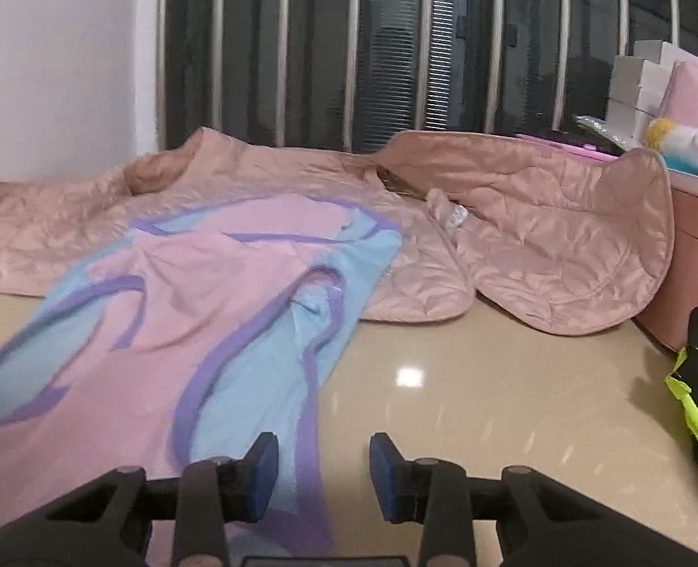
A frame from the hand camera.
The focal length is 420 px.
The surface at column 11, row 167 vs the surface at column 381, row 389, which is nearer the lens?
Answer: Between the surface at column 11, row 167 and the surface at column 381, row 389, the one more in the foreground is the surface at column 381, row 389.
What's the spatial distance between the surface at column 17, row 212 and the surface at column 546, row 261?
Answer: The surface at column 546, row 261 lies at a distance from the surface at column 17, row 212 of about 29.8 in.
So which is further, the surface at column 426, row 370 or the surface at column 148, row 46?
Answer: Comparing the surface at column 148, row 46 and the surface at column 426, row 370, the more distant object is the surface at column 148, row 46.
